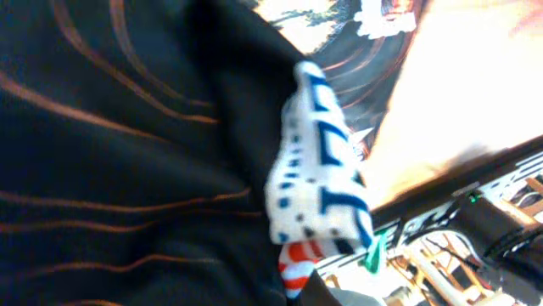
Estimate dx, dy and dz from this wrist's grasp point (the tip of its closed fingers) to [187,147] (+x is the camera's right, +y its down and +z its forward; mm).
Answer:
(-51, -37, 70)

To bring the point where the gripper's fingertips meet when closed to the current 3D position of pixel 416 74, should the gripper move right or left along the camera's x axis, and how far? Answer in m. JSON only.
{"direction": "right", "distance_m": 0.117}

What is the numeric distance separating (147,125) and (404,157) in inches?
9.92

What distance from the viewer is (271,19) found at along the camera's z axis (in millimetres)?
148

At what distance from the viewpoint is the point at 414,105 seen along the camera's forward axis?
246mm

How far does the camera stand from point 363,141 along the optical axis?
9.72 inches

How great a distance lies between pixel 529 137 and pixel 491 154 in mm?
75

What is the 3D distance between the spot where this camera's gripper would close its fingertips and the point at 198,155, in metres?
0.092

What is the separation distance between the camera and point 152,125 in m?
0.154

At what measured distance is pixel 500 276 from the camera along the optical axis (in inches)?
11.99

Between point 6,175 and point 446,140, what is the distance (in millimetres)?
369

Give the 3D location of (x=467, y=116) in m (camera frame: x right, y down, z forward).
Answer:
(0.209, -0.040, 0.294)

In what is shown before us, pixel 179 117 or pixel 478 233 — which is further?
pixel 478 233

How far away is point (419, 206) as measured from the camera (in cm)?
34.0

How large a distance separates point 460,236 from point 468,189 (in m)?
0.061

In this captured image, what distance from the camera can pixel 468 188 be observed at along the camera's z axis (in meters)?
0.350

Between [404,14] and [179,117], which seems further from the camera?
[404,14]

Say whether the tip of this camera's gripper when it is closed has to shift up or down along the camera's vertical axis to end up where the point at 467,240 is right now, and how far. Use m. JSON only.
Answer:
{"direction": "down", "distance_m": 0.073}

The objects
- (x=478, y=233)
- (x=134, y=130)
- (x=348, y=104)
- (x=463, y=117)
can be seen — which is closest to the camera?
(x=134, y=130)

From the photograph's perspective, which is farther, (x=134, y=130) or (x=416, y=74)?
(x=416, y=74)

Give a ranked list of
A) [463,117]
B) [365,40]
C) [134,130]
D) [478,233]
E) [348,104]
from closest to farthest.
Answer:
[134,130]
[365,40]
[348,104]
[463,117]
[478,233]

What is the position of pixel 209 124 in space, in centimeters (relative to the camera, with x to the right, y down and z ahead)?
(-3.7, -1.7, 16.2)

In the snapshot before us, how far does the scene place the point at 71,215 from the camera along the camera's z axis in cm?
15.8

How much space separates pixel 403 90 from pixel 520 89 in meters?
0.189

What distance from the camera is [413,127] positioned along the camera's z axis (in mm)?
266

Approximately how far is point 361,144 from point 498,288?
25.1cm

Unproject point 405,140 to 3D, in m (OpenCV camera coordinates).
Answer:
(0.131, -0.013, 0.273)
